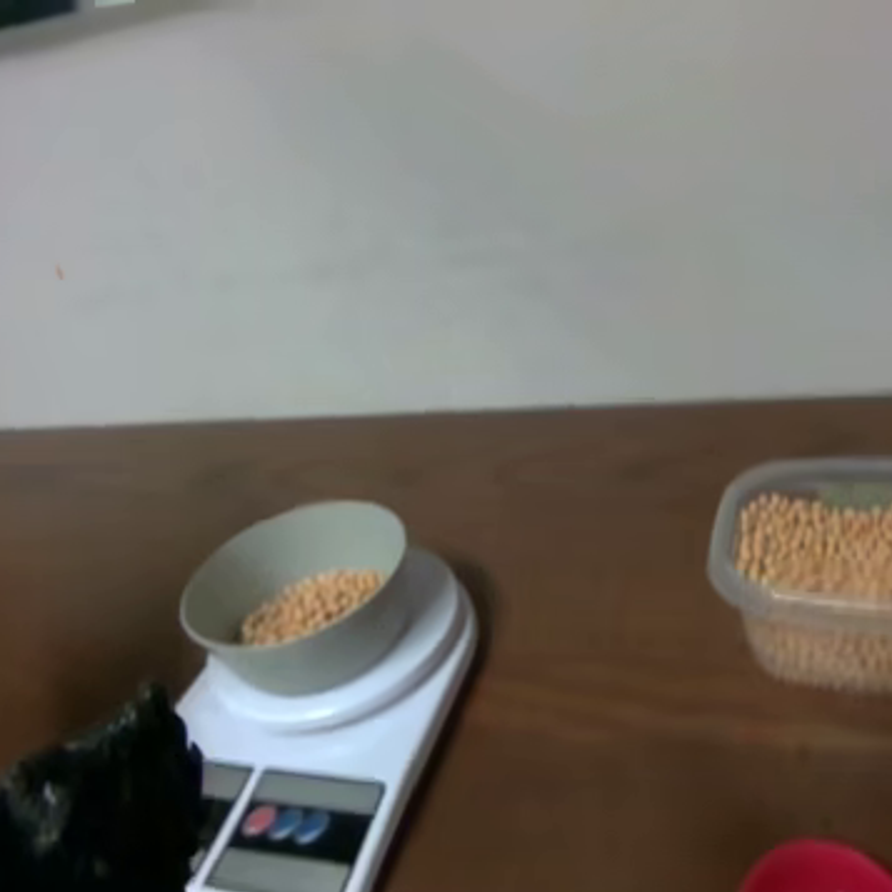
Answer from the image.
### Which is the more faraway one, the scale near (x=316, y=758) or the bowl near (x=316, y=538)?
The bowl is the more distant one.

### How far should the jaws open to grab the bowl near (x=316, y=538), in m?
0.118 meters, roughly.

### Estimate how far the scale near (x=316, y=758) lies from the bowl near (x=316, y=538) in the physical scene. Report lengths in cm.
Best guess: 13.0 centimeters.

